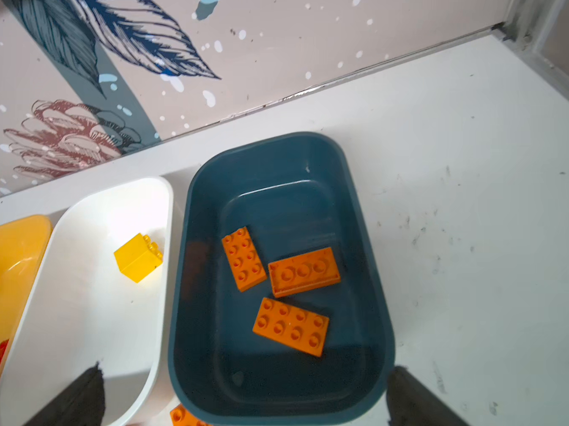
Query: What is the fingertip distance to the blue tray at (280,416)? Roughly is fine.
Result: 11 cm
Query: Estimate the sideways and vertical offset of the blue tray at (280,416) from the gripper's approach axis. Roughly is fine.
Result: right 2 cm; down 10 cm
